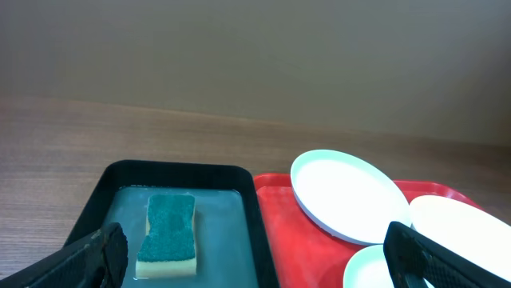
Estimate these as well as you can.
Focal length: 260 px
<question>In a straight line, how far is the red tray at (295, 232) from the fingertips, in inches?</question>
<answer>around 10.2 inches</answer>
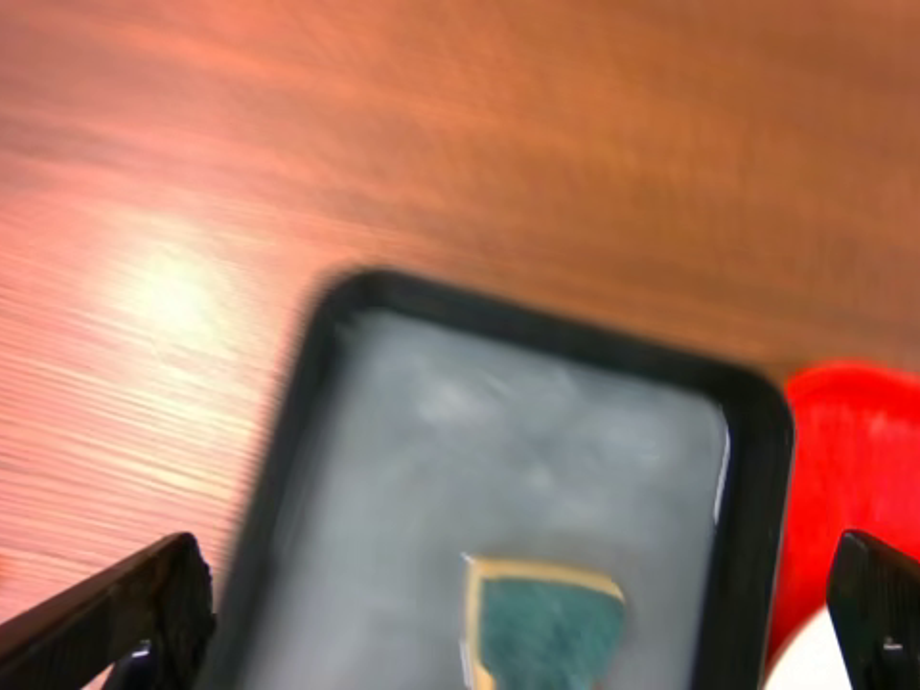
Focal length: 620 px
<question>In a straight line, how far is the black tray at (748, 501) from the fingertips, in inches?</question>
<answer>around 7.2 inches</answer>
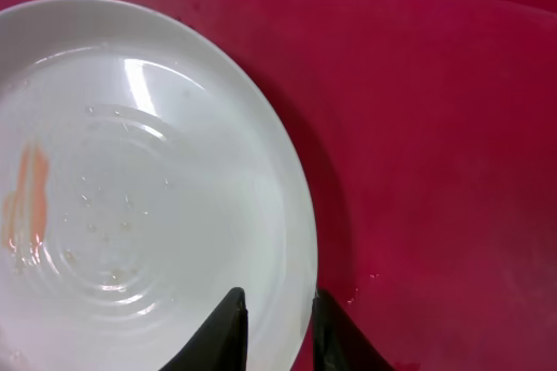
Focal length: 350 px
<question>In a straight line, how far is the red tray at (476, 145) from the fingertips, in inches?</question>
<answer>around 3.7 inches</answer>
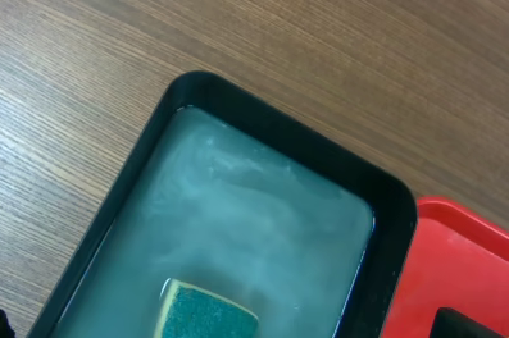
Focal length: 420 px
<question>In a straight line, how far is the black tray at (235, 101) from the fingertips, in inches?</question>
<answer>around 7.9 inches</answer>
